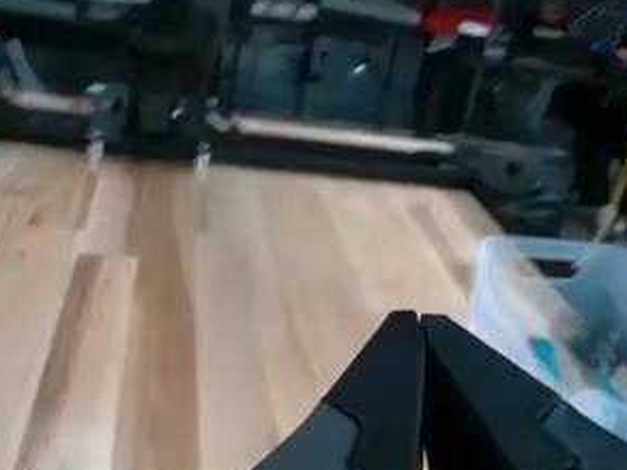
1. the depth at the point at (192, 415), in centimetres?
40
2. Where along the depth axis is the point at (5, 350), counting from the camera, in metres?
0.42
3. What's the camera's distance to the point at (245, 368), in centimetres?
45
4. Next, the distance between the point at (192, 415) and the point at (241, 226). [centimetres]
26
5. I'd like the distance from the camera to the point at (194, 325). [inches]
19
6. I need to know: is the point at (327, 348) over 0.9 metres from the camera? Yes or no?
No.
